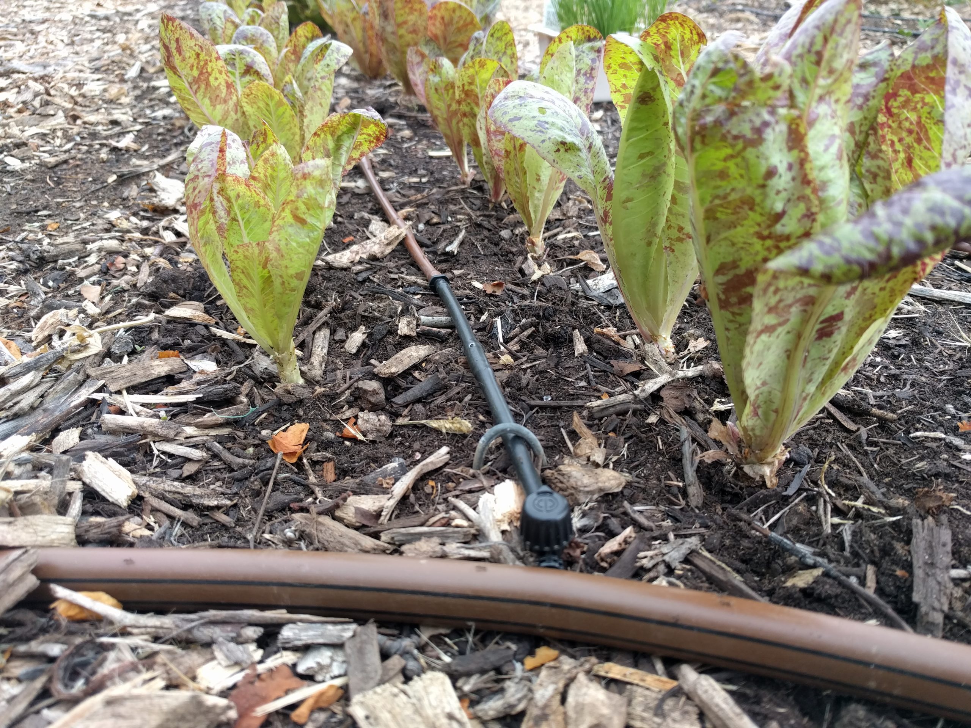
The purple-tinged lettuce leaf at (742, 186), length end to end? [centimetres] -> 13.1 centimetres
Say the depth of the purple-tinged lettuce leaf at (742, 186). [centimetres] -> 30.1 centimetres
